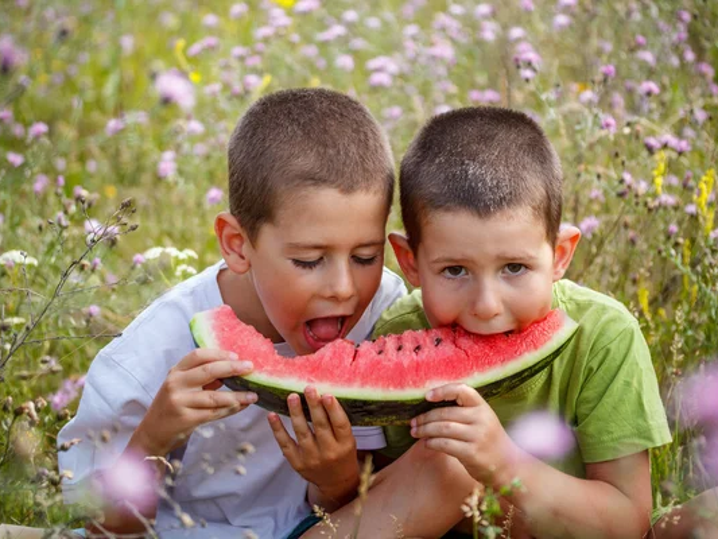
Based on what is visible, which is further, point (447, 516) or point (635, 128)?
point (635, 128)

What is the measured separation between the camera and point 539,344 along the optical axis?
237cm

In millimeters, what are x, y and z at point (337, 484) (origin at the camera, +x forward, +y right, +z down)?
(2551, -56, 561)

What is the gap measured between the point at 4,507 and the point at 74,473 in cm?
31

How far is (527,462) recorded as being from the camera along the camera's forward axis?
7.68 ft

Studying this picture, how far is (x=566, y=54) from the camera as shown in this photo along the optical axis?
5.51 m

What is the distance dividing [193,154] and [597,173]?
199 cm

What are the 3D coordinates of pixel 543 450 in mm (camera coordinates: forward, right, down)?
(2542, 480, 472)

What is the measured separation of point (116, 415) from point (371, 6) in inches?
167

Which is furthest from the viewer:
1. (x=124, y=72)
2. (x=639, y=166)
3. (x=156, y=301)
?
(x=124, y=72)

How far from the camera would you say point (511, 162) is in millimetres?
2463

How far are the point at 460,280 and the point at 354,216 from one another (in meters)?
0.32

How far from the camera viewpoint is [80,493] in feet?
7.88

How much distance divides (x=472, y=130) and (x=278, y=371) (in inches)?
31.8

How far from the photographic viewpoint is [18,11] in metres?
5.90

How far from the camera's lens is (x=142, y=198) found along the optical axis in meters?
4.95

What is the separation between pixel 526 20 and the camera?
16.9 feet

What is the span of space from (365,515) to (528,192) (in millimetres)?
934

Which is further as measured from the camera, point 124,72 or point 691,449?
point 124,72

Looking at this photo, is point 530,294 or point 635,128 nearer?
point 530,294

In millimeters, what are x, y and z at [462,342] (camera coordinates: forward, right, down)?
(2485, 264, 187)

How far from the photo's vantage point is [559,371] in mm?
2534

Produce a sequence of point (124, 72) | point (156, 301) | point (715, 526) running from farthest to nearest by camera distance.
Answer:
1. point (124, 72)
2. point (156, 301)
3. point (715, 526)
